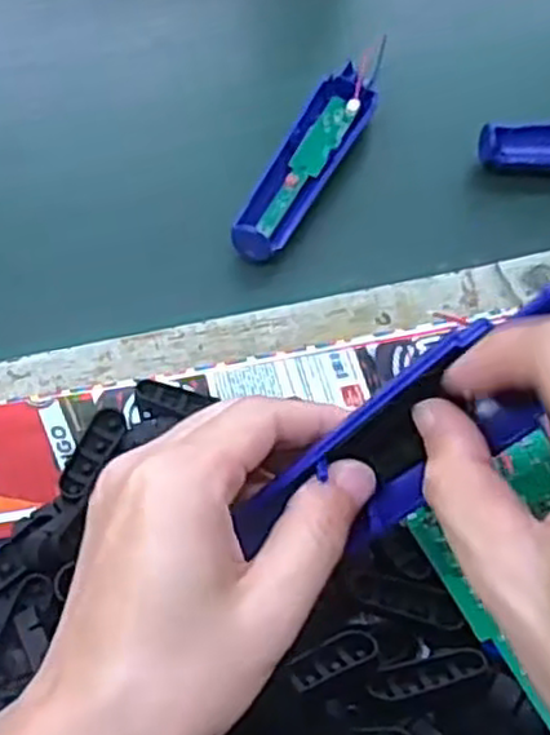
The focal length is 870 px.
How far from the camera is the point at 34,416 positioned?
42.2cm

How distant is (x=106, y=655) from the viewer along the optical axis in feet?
0.774

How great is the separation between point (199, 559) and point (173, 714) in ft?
0.140

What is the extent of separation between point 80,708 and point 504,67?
56.6cm

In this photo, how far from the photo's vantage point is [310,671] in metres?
0.346

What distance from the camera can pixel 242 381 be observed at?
17.81 inches

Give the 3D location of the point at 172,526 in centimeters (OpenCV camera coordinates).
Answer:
(-3.0, 4.5, 24.4)

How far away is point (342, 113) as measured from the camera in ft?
1.895

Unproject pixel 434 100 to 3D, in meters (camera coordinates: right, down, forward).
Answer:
(0.106, -0.185, 0.638)

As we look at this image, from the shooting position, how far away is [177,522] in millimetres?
245

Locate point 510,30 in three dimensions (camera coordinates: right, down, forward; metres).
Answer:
(0.169, -0.248, 0.687)

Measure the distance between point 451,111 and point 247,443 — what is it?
17.18 inches

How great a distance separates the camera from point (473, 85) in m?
0.647

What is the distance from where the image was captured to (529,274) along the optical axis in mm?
520

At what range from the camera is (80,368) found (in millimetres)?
459
